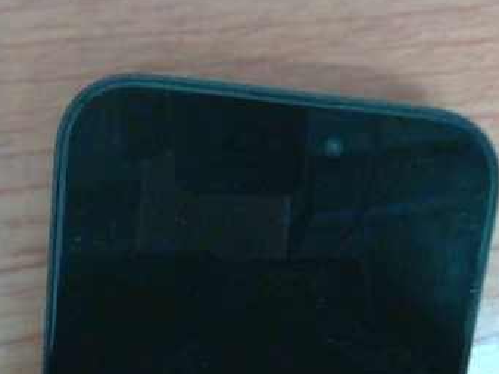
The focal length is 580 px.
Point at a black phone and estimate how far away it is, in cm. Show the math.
Position in the image: (261, 286)
Endpoints: (46, 325), (469, 347)
Size in pixels = √((469 − 46)² + (347 − 325)²) = 424 px
Actual size ≈ 7.0 cm
Distance = focal length × actual size ÷ size in pixels = 580 × 7.0 ÷ 424 = 9.6 cm
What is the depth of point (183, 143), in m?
0.088
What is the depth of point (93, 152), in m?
0.087
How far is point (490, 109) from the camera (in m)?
0.102
